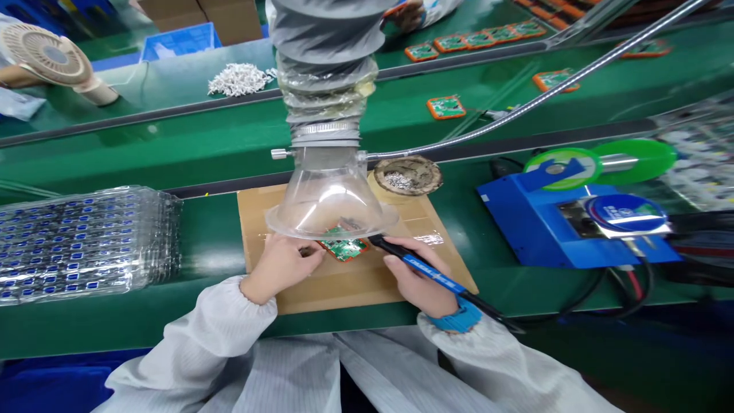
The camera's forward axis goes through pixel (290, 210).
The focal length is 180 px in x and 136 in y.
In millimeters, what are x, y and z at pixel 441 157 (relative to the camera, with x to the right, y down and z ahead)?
(363, -168, 439)

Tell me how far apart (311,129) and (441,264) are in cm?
26.6

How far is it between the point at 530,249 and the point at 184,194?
63.6cm

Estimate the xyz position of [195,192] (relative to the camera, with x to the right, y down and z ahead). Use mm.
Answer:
(-213, -51, 406)

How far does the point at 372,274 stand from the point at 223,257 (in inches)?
13.84

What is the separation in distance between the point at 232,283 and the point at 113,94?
835mm

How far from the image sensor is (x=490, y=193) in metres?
0.321

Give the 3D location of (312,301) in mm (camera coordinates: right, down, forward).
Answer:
(36, 205, 307)

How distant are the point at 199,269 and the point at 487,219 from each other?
57.6 centimetres

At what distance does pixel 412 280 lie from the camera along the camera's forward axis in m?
0.236

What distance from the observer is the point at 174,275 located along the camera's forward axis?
1.141 ft

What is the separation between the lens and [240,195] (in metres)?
0.385

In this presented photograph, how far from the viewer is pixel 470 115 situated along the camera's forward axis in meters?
0.414

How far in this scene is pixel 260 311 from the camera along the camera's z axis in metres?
0.240

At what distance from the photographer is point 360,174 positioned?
8.89 inches

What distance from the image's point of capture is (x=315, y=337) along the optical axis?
1.030 feet

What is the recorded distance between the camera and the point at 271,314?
0.249m
